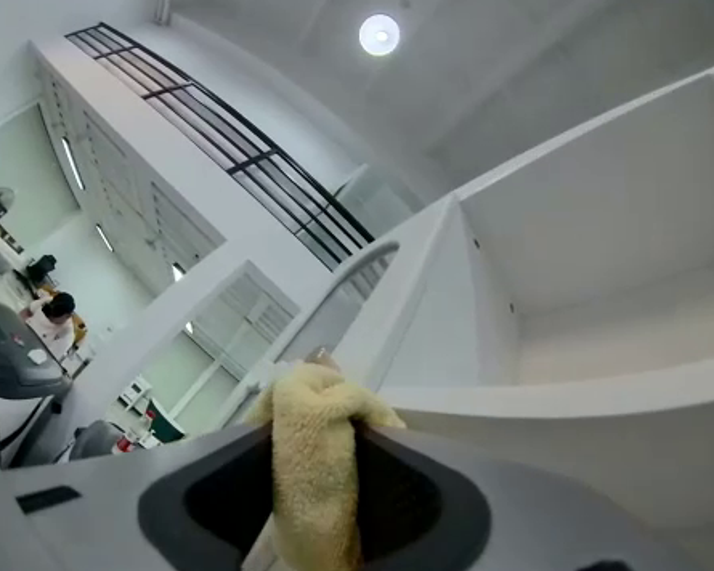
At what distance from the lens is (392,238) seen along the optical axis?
0.372m

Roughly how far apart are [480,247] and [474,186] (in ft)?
0.292

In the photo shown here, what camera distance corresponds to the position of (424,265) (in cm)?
22.1

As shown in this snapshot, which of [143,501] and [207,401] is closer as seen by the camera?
[143,501]

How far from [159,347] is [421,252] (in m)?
1.548

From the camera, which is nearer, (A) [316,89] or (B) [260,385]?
(B) [260,385]

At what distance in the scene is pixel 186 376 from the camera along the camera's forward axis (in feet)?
15.780

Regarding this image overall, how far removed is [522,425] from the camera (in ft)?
0.253

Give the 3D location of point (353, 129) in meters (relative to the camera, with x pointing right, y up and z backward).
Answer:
(0.005, 2.102, -2.984)

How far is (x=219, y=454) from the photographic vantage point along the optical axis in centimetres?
5.9

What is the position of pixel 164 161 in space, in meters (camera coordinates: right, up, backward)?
(-1.472, 1.028, -1.447)

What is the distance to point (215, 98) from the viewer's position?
221.3 cm

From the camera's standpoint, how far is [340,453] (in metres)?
0.083

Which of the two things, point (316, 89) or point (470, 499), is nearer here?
point (470, 499)

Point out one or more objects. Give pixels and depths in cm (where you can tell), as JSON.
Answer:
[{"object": "shelf", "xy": [639, 382]}, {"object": "cloth", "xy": [316, 486], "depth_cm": 7.6}]

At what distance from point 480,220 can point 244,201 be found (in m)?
1.861

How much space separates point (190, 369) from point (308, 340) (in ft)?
21.068

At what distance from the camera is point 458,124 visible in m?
2.630
